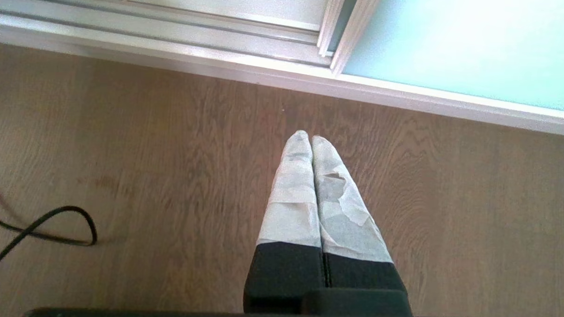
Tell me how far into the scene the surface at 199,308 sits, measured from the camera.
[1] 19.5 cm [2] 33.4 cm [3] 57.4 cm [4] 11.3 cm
[3]
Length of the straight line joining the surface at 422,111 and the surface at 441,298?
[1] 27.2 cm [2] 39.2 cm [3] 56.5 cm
[2]
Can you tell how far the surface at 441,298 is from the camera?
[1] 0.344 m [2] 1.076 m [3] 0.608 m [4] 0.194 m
[3]
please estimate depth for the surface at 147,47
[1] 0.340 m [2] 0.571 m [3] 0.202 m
[2]
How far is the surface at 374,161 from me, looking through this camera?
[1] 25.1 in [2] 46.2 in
[1]
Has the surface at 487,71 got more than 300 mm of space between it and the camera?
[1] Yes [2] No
[1]
